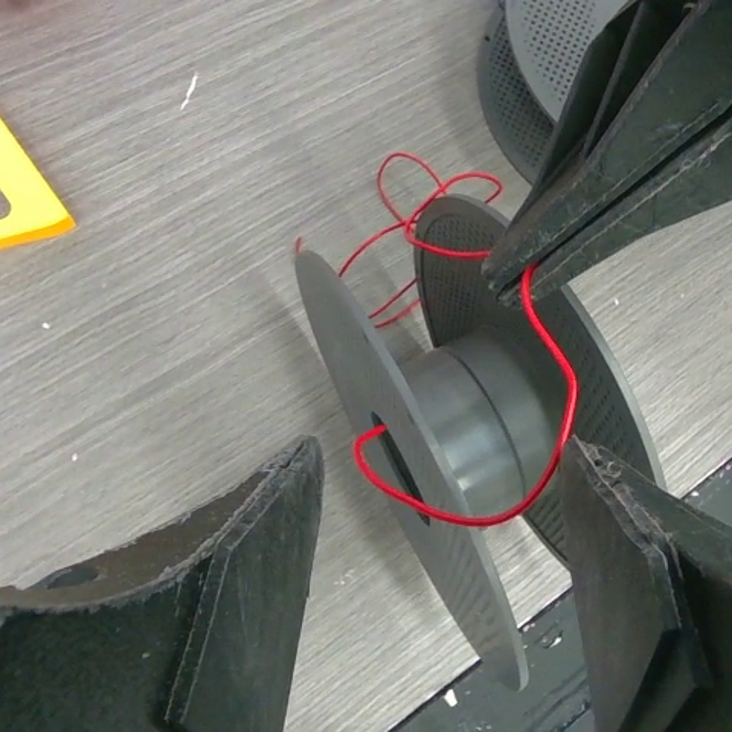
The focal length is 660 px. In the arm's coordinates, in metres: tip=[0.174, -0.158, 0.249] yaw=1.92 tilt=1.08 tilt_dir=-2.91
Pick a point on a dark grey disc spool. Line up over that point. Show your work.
Dark grey disc spool: at (519, 122)
Spot straight below the gripper: (412, 462)
Offset right in the image ≈ 0.095 m
Offset up in the image ≈ 0.232 m
Image right, in the arm's axes = (cos(yaw), sin(yaw)) = (cos(1.92), sin(1.92)) = (-0.342, 0.940)
Image up, in the arm's axes = (-sin(yaw), cos(yaw)) = (-0.940, -0.342)
Move = offset right · image right + offset up · image up = 0.095 · (-0.342, 0.940) + 0.232 · (-0.940, -0.342) = (-0.251, 0.010) m
New position = tip + move = (0.174, -0.158) + (-0.251, 0.010) = (-0.077, -0.148) m
Distance to move = √((-0.251)² + 0.010²) = 0.251 m
Lined up already (within 0.02 m)? 0.251 ≥ 0.02, so no
